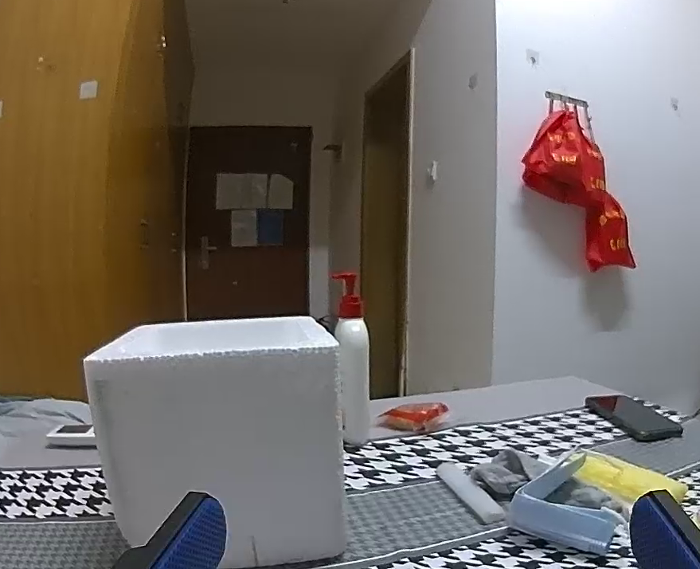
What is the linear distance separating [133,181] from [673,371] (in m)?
2.482

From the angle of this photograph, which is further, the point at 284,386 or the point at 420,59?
the point at 420,59

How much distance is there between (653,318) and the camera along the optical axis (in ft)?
5.927

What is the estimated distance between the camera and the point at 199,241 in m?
3.920

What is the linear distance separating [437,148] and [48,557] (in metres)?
2.035

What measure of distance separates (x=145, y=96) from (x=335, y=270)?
7.496 feet

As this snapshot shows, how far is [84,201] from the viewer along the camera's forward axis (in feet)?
4.516

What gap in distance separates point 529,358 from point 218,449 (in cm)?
154.7

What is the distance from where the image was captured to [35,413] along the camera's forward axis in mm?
1261

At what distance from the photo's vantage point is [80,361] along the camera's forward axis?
139.6cm

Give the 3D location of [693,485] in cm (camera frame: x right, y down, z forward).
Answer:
(34.3, 19.7, 37.5)

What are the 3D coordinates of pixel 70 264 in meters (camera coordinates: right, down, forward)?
(-0.889, -0.089, 1.375)

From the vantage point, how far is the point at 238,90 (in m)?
3.920

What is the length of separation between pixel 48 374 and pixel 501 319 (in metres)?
1.542

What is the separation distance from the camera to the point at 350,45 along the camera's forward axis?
3.487m

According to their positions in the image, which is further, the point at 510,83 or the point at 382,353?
the point at 382,353

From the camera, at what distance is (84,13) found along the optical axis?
4.316ft

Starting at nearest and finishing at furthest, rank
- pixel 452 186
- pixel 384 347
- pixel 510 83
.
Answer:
pixel 510 83, pixel 452 186, pixel 384 347

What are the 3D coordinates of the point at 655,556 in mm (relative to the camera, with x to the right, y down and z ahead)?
(65, 58, 79)

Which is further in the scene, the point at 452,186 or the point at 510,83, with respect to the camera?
the point at 452,186

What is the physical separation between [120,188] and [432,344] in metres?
1.436

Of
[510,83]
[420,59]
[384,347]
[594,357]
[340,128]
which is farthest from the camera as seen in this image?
[340,128]

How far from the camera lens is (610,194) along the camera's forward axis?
5.611 feet
